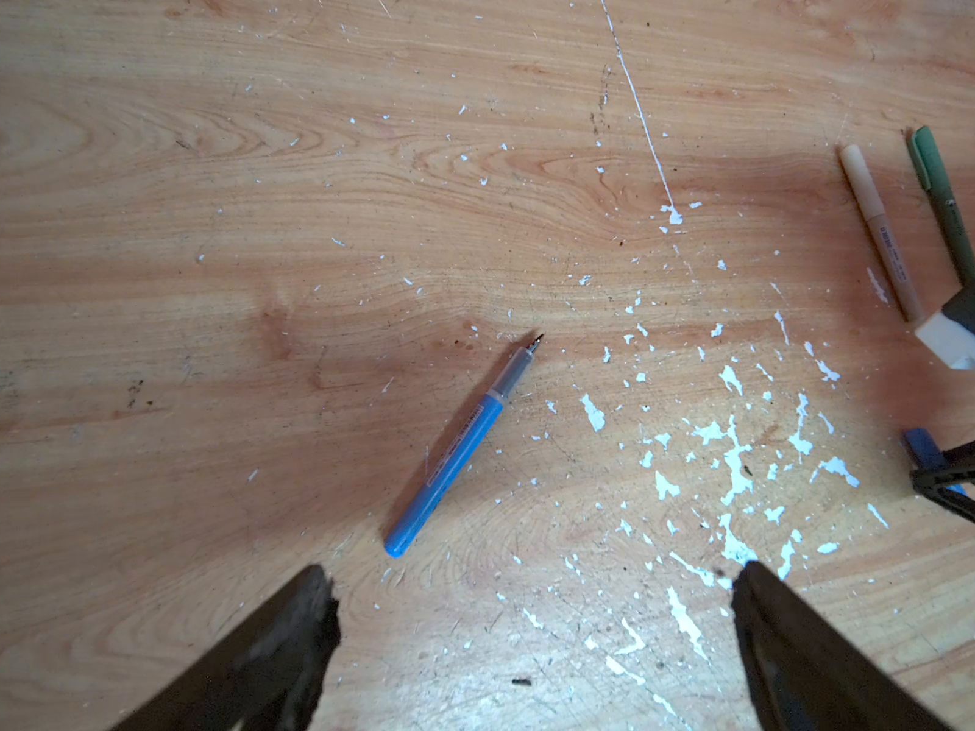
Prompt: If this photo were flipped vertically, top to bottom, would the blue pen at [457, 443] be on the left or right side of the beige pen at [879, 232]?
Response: left

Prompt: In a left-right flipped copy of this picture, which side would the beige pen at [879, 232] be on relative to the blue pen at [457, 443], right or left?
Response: left

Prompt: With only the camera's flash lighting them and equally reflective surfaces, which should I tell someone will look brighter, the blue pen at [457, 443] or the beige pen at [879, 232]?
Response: the blue pen

